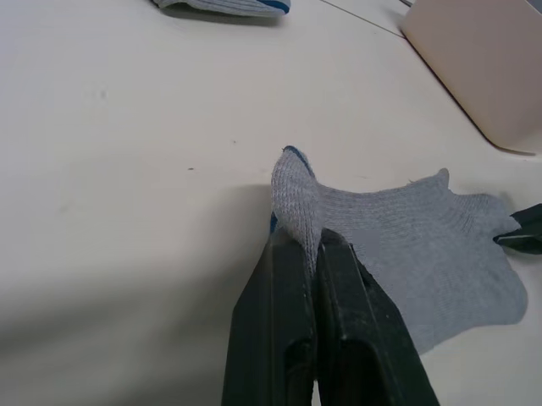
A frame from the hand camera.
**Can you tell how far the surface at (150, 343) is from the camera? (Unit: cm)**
Roughly 9.7cm.

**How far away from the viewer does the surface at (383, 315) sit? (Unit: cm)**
The camera is 6.3cm from the surface at (383, 315).

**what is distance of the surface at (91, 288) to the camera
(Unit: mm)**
That's 99mm.

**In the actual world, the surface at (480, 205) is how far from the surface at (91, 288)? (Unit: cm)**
They're about 22.6cm apart.

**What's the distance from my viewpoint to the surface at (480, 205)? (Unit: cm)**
Approximately 21.7cm.

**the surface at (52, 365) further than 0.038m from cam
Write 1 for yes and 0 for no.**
1

